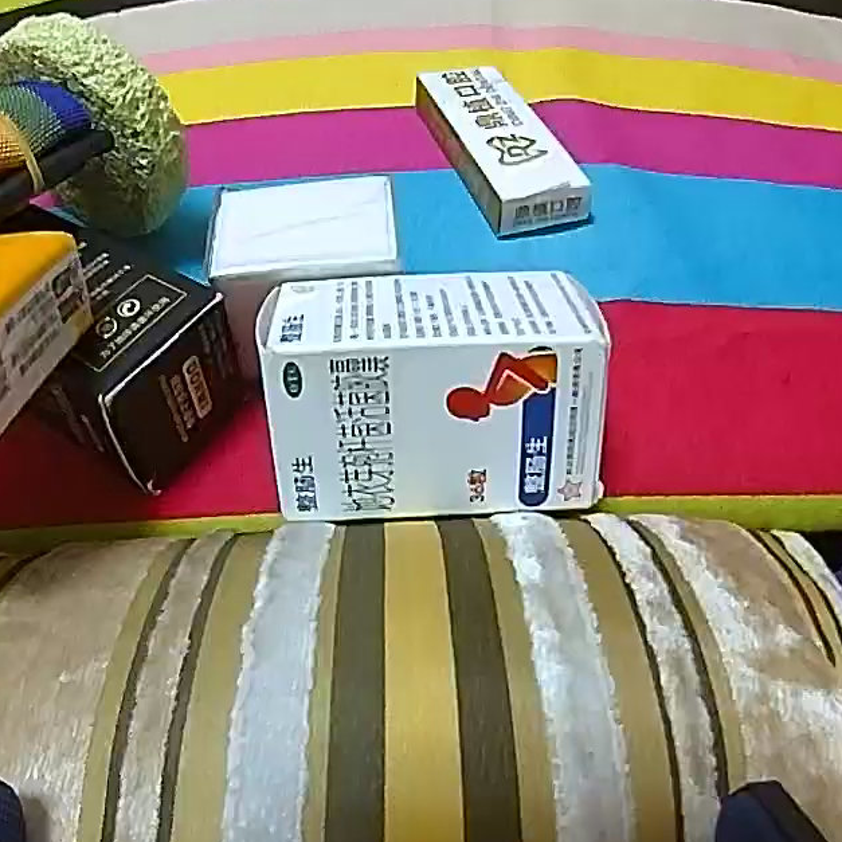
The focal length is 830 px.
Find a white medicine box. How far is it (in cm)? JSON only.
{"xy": [438, 394], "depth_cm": 15.0}
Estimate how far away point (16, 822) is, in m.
0.098
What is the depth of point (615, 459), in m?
0.195
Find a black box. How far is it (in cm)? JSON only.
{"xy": [144, 365], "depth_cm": 16.7}
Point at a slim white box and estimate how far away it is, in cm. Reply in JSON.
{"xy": [504, 151], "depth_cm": 23.1}
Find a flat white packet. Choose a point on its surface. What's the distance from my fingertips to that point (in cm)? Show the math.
Where the fingertips would meet: at (377, 770), depth ≈ 12.9 cm
Flat white packet: at (304, 227), depth ≈ 18.1 cm
Forward = object depth − fingertip depth = 18.1 − 12.9 = 5.2 cm
Right of the fingertips ≈ -1.6 cm
Down from the fingertips ≈ -10.9 cm
Straight-line distance = √(forward² + right² + down²) = √(5.2² + (-1.6)² + (-10.9)²) = 12.2 cm
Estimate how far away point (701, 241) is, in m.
0.232
